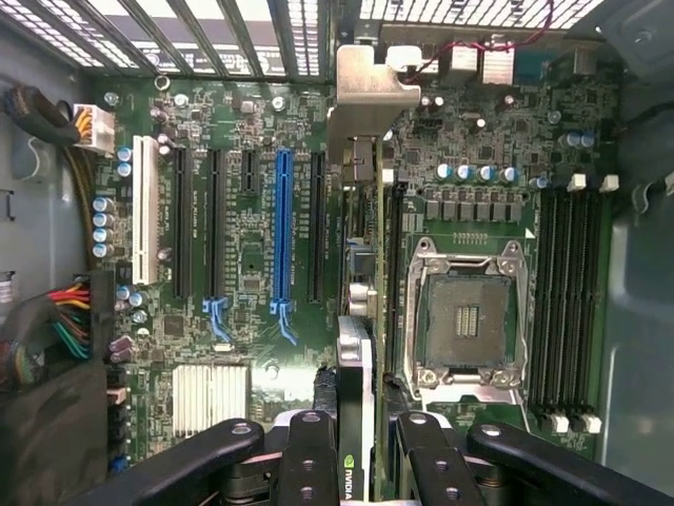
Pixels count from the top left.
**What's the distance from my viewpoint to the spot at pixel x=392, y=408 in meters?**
0.121 metres

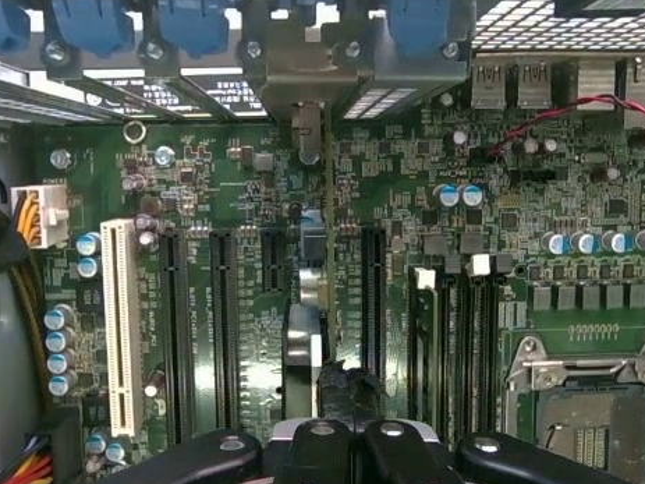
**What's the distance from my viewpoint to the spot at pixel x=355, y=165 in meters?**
0.224 metres

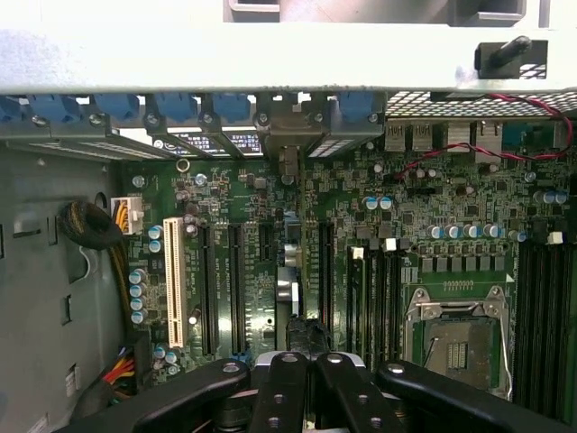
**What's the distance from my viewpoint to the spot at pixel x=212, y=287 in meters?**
0.244 metres

